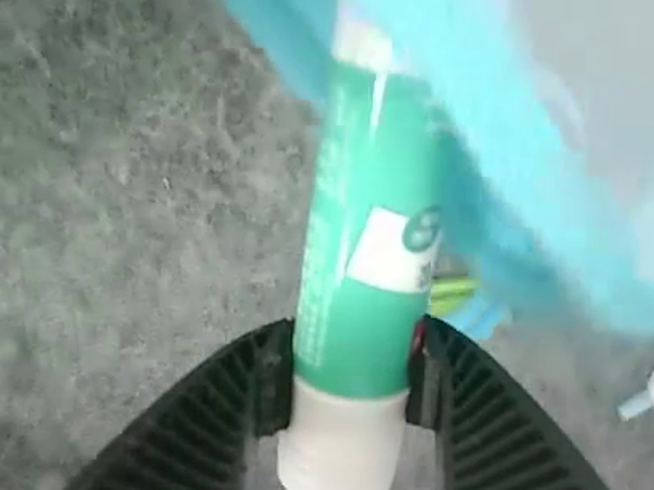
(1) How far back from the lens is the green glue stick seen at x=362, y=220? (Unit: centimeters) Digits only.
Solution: 11.6
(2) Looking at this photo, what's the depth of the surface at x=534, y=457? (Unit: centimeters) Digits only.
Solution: 9.6
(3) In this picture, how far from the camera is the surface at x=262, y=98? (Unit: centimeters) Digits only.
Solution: 20.4
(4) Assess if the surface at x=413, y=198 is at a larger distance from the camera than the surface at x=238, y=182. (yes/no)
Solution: no
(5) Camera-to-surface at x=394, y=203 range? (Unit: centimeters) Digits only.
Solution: 11.7
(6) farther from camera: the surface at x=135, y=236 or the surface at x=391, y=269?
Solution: surface at x=135, y=236
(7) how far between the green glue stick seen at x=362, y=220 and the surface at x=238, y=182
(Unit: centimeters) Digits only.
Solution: 10.3
